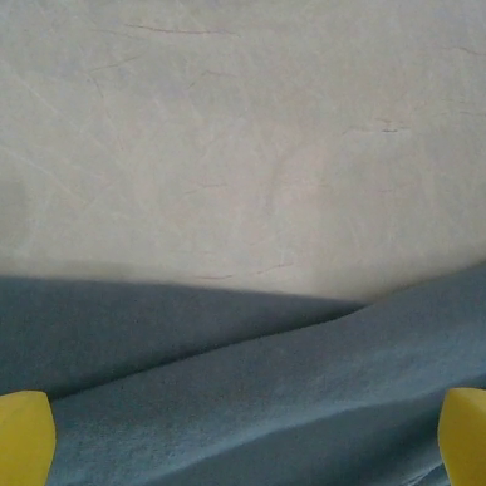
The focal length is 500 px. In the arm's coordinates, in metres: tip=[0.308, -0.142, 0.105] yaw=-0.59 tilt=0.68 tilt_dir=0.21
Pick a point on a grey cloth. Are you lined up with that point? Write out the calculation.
Grey cloth: at (349, 356)
Spot straight below the gripper: (123, 340)
Gap right in the picture ≈ 0.081 m
Gap up in the picture ≈ -0.012 m
Picture right, in the arm's axes = (cos(yaw), sin(yaw)) = (cos(-0.59), sin(-0.59)) = (0.831, -0.556)
Picture up, in the arm's axes = (-sin(yaw), cos(yaw)) = (0.556, 0.831)
Move = gap right * picture right + gap up * picture up = 0.081 * (0.831, -0.556) + (-0.012) * (0.556, 0.831) = (0.061, -0.055) m
Goal = tip + move = (0.308, -0.142) + (0.061, -0.055) = (0.369, -0.197) m
Distance to move = sqrt(0.061^2 + (-0.055)^2) = 0.082 m
Lined up (within 0.02 m)? 0.082 >= 0.02, so no
